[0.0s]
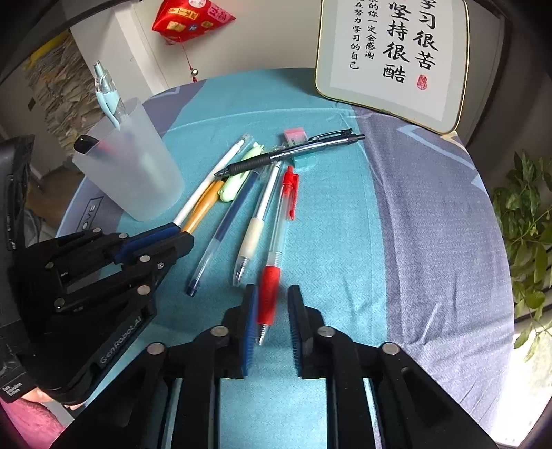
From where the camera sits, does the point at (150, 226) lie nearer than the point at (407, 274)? Nope
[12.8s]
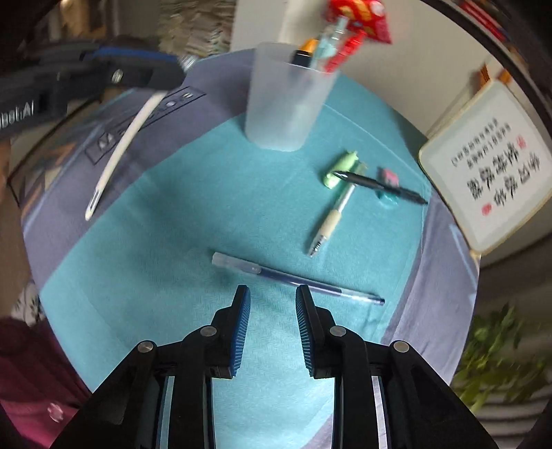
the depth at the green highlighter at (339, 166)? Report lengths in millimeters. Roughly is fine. From where the picture was taken, the green highlighter at (339, 166) is about 197 millimeters away.
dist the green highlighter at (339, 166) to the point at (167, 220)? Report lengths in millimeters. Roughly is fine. The estimated distance from the point at (167, 220) to the green highlighter at (339, 166) is 165 millimeters.
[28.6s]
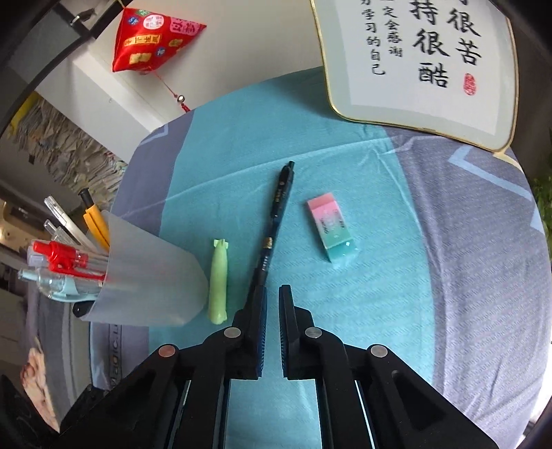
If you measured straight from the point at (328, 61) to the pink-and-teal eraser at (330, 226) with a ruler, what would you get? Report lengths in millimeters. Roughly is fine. The segment joining the point at (328, 61) and the pink-and-teal eraser at (330, 226) has a length of 148 millimeters.
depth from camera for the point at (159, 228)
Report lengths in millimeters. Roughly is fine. The point at (159, 228) lies at roughly 221 millimeters from the camera.
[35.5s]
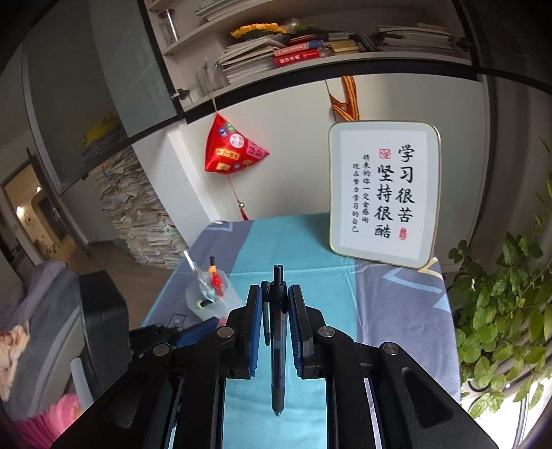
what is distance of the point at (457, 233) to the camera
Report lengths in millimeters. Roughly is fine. Along the camera's viewing axis, the point at (457, 233) is 620 millimeters out.
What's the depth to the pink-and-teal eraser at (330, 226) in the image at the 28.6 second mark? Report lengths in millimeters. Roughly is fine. The depth at the pink-and-teal eraser at (330, 226) in the image at the 28.6 second mark is 139 millimeters.
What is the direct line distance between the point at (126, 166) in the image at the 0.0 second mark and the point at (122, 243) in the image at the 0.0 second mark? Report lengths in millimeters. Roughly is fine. The point at (122, 243) in the image at the 0.0 second mark lies at a distance from the point at (126, 166) in the image at the 0.0 second mark of about 58 millimeters.
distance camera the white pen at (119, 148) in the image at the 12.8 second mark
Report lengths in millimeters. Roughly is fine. The white pen at (119, 148) in the image at the 12.8 second mark lies at roughly 115 millimeters from the camera.
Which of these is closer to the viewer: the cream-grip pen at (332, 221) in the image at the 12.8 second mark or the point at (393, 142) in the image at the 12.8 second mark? Comparing the cream-grip pen at (332, 221) in the image at the 12.8 second mark and the point at (393, 142) in the image at the 12.8 second mark, the smaller distance from the camera belongs to the cream-grip pen at (332, 221) in the image at the 12.8 second mark.
